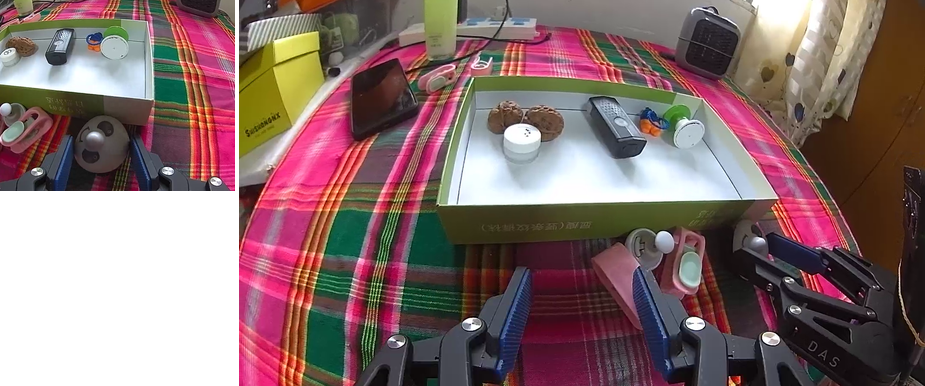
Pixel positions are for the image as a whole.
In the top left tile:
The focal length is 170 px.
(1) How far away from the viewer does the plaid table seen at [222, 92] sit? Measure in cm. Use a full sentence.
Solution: The z-distance from the camera to the plaid table seen at [222, 92] is 17.7 centimetres.
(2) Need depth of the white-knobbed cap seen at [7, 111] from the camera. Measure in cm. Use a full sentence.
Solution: In this image, the depth of the white-knobbed cap seen at [7, 111] is roughly 12.0 centimetres.
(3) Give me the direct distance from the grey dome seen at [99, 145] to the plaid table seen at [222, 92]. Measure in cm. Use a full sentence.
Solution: The estimated distance from the plaid table seen at [222, 92] to the grey dome seen at [99, 145] is 16.2 centimetres.
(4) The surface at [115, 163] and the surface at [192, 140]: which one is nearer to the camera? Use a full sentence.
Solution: Of the two, the surface at [115, 163] and the surface at [192, 140], the one nearest the camera is the surface at [115, 163].
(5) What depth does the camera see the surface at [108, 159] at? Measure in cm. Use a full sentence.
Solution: The estimated depth of the surface at [108, 159] from the camera is 11.0 centimetres.
